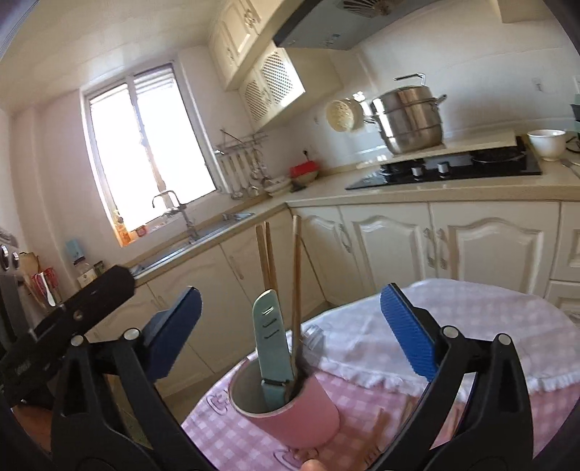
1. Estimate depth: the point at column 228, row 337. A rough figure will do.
110 cm
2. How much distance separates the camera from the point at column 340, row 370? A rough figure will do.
25 cm
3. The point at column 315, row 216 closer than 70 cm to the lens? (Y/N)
N
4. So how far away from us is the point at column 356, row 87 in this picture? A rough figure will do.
113 cm
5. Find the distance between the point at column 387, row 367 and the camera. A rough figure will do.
22 cm
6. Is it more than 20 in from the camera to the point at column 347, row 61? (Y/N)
Y
